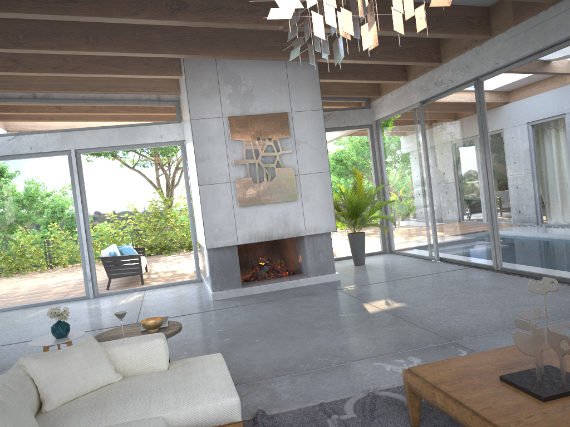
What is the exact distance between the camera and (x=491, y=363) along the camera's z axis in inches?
106

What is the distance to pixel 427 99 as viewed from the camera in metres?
8.19

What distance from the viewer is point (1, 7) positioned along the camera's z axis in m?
5.00

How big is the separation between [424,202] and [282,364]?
535cm

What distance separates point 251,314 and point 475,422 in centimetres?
413

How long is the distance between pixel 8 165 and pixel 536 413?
29.3 feet

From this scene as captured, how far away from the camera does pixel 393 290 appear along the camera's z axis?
653 cm

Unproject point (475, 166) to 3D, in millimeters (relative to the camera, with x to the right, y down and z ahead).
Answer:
(2802, -691, 7256)

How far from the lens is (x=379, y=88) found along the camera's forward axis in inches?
378

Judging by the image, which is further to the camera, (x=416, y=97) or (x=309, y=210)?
(x=416, y=97)

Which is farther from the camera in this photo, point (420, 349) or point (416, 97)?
point (416, 97)

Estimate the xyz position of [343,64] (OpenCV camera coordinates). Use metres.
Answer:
(0.98, -2.50, 8.25)

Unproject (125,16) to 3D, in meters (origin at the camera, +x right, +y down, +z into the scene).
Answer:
(-1.71, -2.11, 5.28)

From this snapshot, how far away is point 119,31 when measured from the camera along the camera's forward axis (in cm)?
639

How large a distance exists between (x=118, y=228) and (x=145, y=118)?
2077mm

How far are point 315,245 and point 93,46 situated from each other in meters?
4.21

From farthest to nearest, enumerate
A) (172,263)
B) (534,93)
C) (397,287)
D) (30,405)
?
1. (172,263)
2. (397,287)
3. (534,93)
4. (30,405)

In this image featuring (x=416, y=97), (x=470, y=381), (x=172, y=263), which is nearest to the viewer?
(x=470, y=381)

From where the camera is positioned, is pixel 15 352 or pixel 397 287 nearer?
pixel 15 352

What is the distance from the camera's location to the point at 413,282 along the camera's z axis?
22.6 feet

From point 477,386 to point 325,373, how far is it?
1.57 m

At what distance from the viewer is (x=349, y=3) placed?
5.88 meters

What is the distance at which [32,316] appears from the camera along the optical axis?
7780 millimetres
